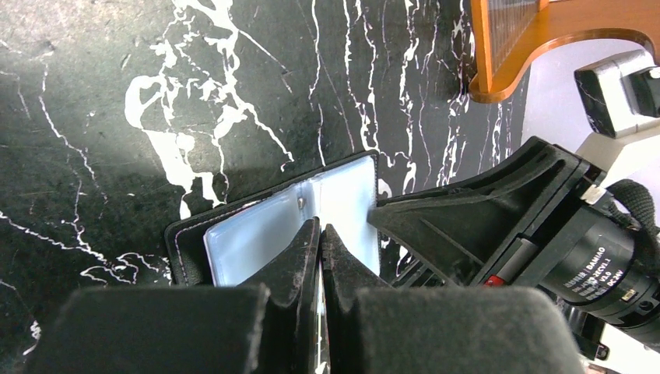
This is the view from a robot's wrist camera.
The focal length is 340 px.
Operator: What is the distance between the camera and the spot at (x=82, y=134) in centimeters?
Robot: 12 cm
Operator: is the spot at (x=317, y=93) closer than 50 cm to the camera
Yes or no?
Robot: Yes
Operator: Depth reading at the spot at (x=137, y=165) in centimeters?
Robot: 14 cm
